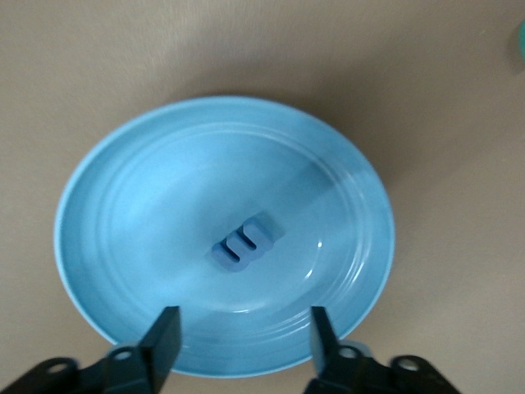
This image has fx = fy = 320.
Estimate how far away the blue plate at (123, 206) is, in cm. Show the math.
True size ~ 18.9 cm
Edges: (54, 237), (394, 237)
Size in the image = 394 - 54 = 340 px
Distance from the camera = focal length * true size / size in the image = 320 * 18.9 / 340 = 17.8 cm
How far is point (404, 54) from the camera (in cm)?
17.2
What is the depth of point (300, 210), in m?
0.197
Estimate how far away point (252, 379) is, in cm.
26.6
